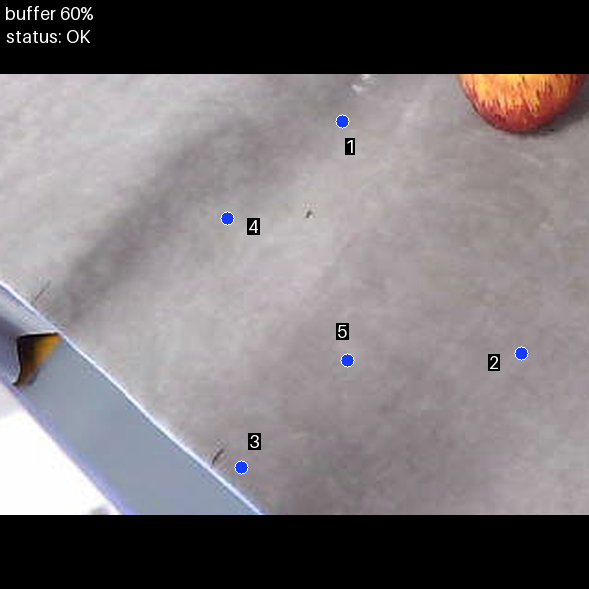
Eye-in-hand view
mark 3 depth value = 437 mm.
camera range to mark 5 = 438 mm.
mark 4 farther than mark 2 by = 159 mm.
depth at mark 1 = 540 mm.
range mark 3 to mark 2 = 158 mm.
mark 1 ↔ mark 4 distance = 95 mm.
